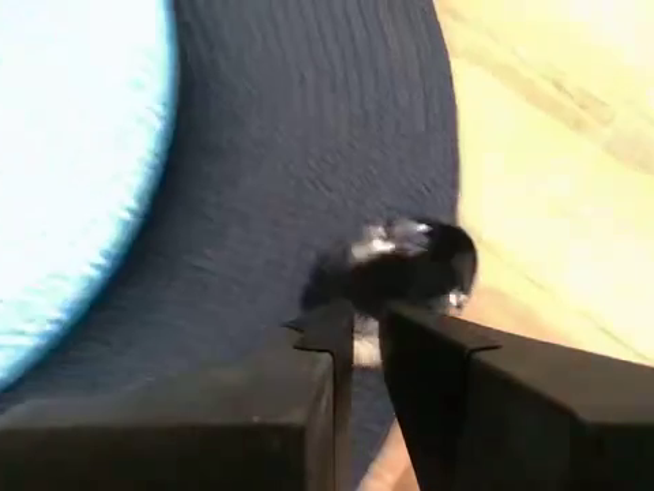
Kindly provide the distance between the bowl @ (x=3, y=177) and the point at (x=367, y=392). In millimeters, please. -> The distance is about 133 millimetres.
Tell me the distance from the viewpoint to the point at (x=82, y=287). In millimeters, please. -> 140 millimetres.
If I'm looking through this camera, how far away is the bowl @ (x=3, y=177)? In millimeters, please. -> That's 142 millimetres.
How far does the point at (x=199, y=165) lie from the point of view of this shot? In millimeters, please. -> Depth: 147 millimetres.
